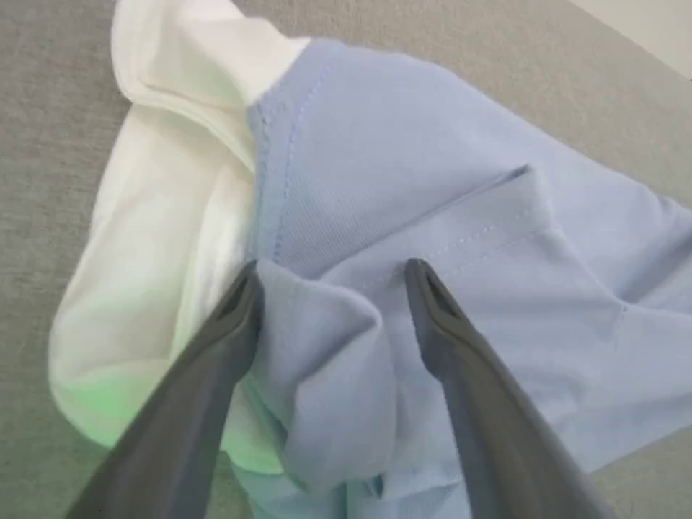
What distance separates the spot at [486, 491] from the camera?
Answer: approximately 5.9 cm
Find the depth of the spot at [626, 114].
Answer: approximately 27.3 cm
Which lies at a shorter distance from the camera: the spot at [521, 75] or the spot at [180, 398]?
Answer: the spot at [180, 398]
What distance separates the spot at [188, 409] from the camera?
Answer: approximately 6.2 cm
